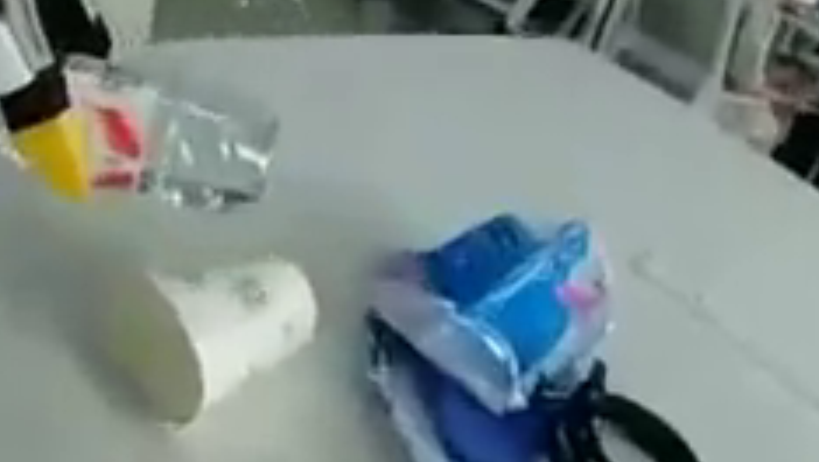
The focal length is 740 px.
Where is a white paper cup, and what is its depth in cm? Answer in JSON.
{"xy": [194, 337], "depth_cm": 28.4}
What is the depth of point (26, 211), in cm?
39.2
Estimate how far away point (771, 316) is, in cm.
61.6
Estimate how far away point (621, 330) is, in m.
0.51
